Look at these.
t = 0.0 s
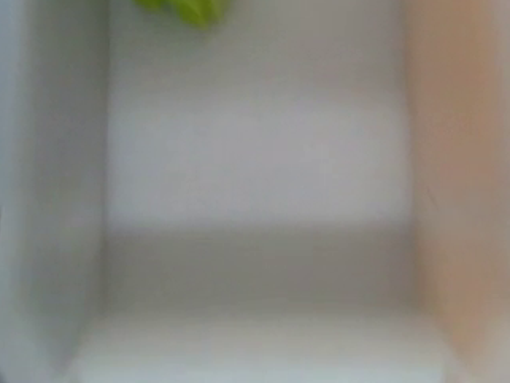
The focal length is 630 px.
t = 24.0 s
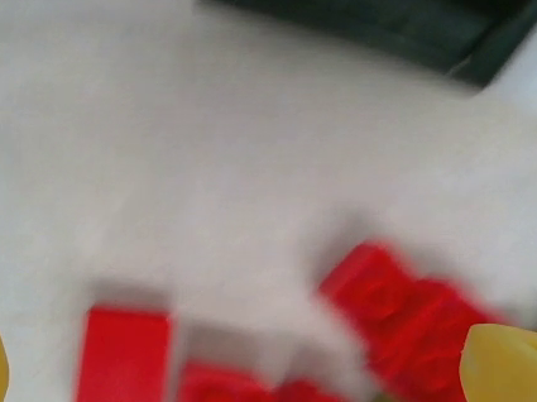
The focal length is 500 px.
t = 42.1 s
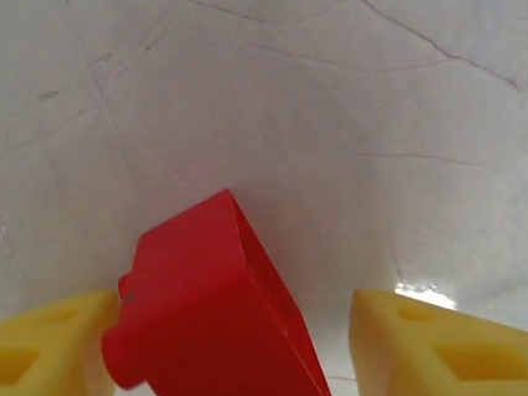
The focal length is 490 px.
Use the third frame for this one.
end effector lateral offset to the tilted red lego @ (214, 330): 0.1 in left
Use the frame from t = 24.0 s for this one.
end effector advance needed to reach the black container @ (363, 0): 4.8 in
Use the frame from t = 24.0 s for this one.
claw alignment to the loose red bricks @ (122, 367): 1.5 in left, then 2.7 in down
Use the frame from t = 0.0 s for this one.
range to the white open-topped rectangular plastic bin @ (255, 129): 8.0 in
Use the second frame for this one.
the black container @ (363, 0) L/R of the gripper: right
